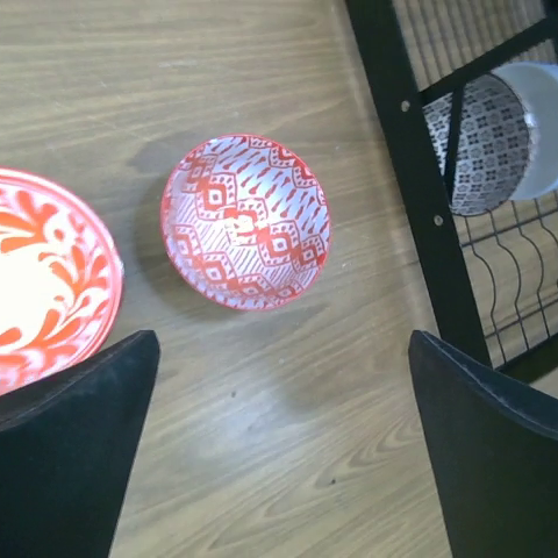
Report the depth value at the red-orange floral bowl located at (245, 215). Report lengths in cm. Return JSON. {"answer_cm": 34.5}
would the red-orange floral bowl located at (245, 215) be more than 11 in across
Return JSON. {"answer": false}
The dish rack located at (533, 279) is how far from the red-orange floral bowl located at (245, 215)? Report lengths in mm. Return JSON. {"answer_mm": 341}
